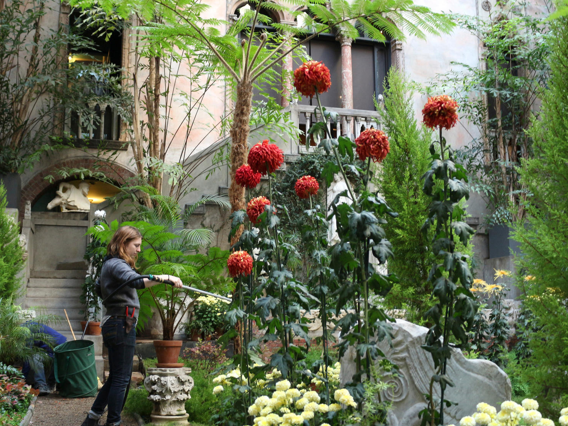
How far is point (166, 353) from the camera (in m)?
6.148
